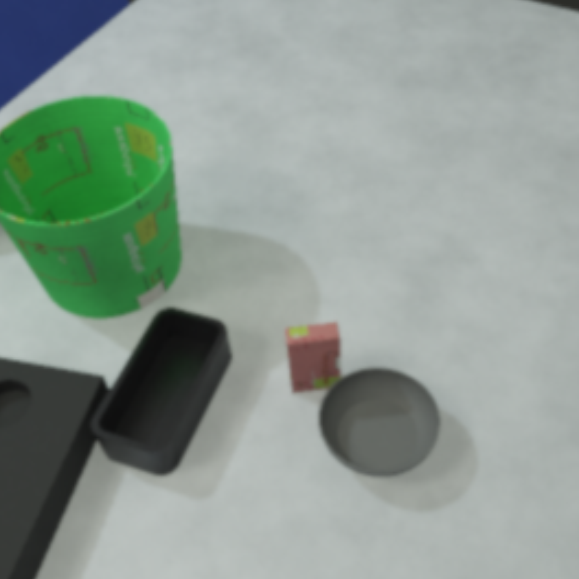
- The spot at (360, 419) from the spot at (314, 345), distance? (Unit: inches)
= 2.9
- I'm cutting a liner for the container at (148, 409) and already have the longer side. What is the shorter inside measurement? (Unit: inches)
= 2.1
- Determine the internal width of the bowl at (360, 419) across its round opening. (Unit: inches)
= 3.4
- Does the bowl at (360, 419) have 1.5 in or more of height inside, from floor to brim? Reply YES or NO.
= NO
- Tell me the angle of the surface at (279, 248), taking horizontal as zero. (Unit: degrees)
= 0
